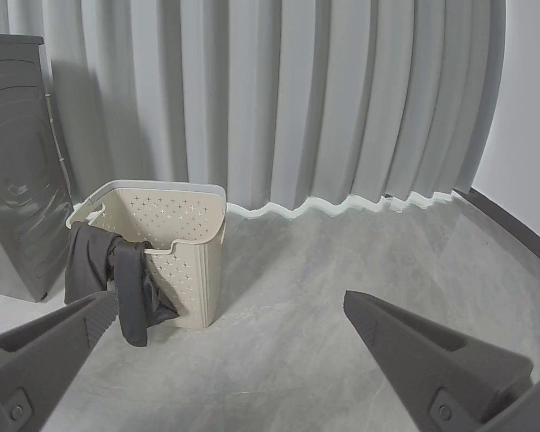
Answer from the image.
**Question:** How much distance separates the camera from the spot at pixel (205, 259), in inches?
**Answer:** The depth is 19.9 in.

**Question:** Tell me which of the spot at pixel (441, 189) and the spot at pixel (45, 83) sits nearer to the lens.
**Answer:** The closer one is the spot at pixel (45, 83).

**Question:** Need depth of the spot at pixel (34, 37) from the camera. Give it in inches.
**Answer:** Somewhere near 15.9 in.

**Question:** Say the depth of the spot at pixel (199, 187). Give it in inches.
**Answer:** About 26.4 in.

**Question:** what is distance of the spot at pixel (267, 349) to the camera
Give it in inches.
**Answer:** Close to 25.6 in.

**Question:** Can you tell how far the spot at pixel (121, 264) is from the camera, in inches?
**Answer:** Close to 18.2 in.

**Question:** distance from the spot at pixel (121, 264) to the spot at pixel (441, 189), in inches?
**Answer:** roughly 62.9 in

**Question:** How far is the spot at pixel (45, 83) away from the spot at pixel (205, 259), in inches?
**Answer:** Roughly 32.0 in in a straight line.

